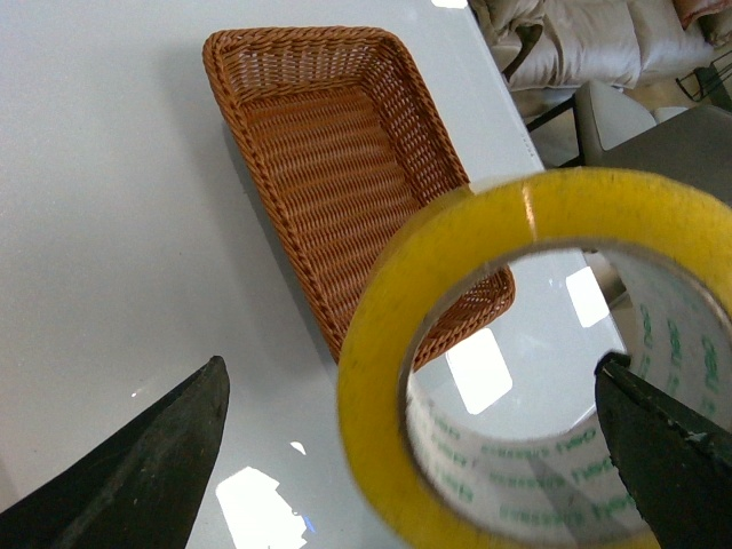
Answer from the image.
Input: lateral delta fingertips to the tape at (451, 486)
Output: It comes to 1.4 cm right.
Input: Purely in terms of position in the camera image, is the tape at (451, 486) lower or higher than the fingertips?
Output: The tape at (451, 486) is lower in the camera image.
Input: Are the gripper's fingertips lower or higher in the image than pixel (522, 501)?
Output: In the image, the gripper's fingertips appear higher than pixel (522, 501).
